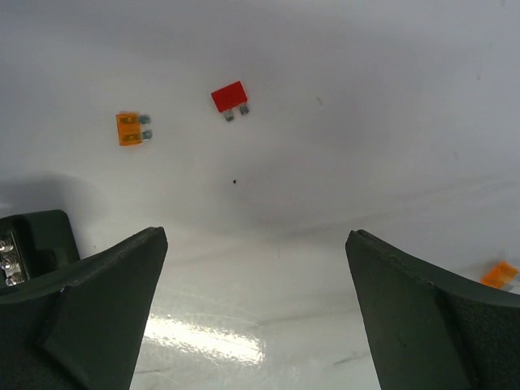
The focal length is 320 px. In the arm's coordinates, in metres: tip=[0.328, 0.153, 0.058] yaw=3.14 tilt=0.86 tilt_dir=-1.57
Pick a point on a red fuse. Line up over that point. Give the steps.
Red fuse: pixel (231, 97)
Spot straight below the gripper: (253, 225)
Gap right in the image ≈ -0.012 m
Gap up in the image ≈ 0.077 m
Image right, in the arm's axes = (cos(yaw), sin(yaw)) = (cos(3.14), sin(3.14)) = (-1.000, 0.002)
Image up, in the arm's axes = (-sin(yaw), cos(yaw)) = (-0.002, -1.000)
Move = gap right · image right + gap up · image up = -0.012 · (-1.000, 0.002) + 0.077 · (-0.002, -1.000) = (0.012, -0.077) m
Goal = tip + move = (0.328, 0.153) + (0.012, -0.077) = (0.340, 0.076) m
Length of the move = √(0.012² + (-0.077)²) = 0.078 m
Lined up to begin with (within 0.02 m)? 0.078 ≥ 0.02, so no
